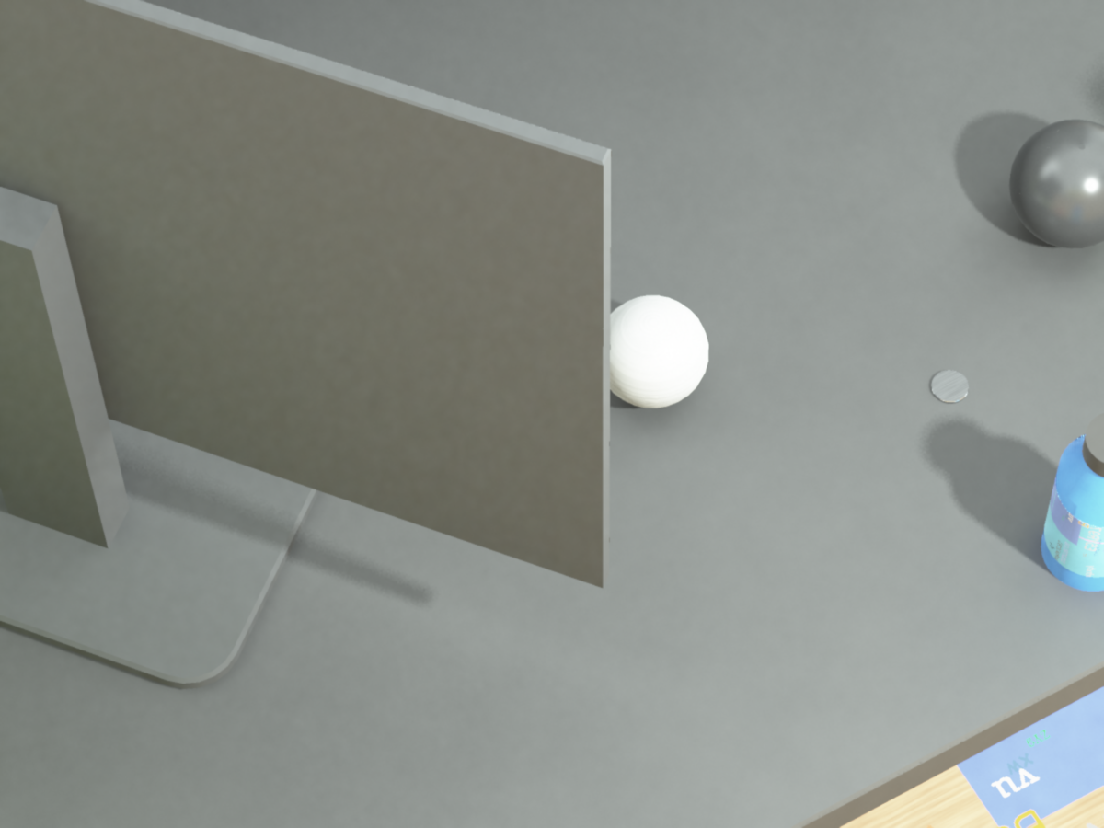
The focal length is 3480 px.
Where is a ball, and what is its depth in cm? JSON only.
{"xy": [1062, 184], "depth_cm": 177.1}
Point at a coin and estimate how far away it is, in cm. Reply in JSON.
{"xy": [949, 386], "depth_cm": 177.8}
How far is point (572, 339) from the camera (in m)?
1.437
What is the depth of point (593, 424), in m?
1.490
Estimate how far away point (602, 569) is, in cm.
160.0
